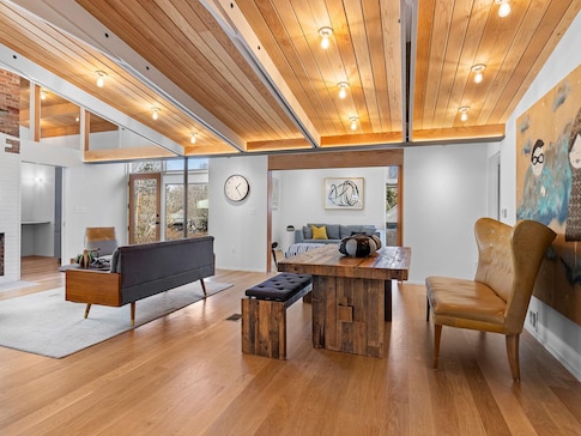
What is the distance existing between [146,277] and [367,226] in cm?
593

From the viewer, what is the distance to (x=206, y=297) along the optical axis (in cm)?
447

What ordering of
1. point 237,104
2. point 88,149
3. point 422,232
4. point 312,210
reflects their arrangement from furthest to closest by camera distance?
point 312,210 → point 88,149 → point 422,232 → point 237,104

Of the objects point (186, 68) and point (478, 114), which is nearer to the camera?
point (186, 68)

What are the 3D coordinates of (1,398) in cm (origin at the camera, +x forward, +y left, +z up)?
(199, 174, -108)

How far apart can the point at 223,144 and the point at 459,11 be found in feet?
14.7

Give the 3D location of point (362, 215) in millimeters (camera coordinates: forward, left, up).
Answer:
(8709, -1817, 92)

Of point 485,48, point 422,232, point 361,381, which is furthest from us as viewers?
point 422,232

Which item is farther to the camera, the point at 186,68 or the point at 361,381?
the point at 186,68

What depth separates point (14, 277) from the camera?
529 centimetres

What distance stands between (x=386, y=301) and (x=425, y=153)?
2950 millimetres

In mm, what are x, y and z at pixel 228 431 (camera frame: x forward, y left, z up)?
(1767, 325, -1096)

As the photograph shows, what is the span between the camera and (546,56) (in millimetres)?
2876

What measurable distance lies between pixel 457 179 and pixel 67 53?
18.0 feet

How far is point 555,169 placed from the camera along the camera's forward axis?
2689 mm

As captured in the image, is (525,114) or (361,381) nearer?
(361,381)

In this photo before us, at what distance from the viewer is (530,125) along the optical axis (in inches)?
128

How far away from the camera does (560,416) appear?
6.60ft

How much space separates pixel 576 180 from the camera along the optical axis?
236 cm

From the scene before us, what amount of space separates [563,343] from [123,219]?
8061 mm

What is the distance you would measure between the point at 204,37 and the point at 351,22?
3.95ft

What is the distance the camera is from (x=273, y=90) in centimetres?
327

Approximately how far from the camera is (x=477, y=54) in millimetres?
2868
